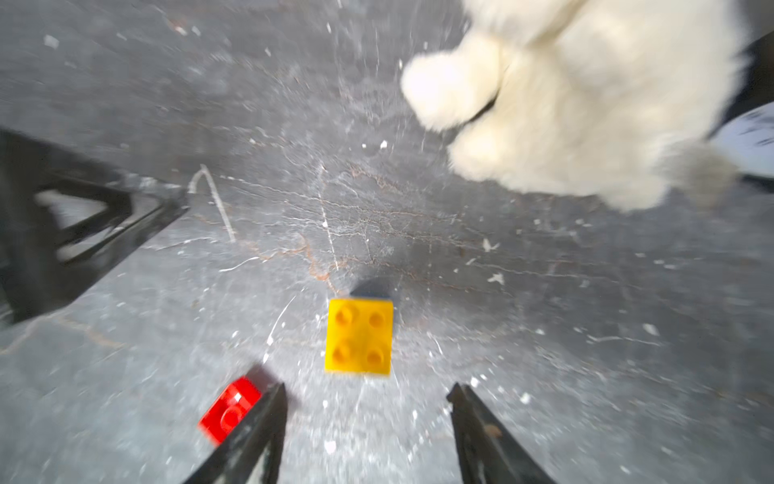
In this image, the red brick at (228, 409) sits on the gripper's left.
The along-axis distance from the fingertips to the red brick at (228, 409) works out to 5.3 centimetres.
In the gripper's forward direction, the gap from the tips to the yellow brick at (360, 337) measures 3.5 centimetres.
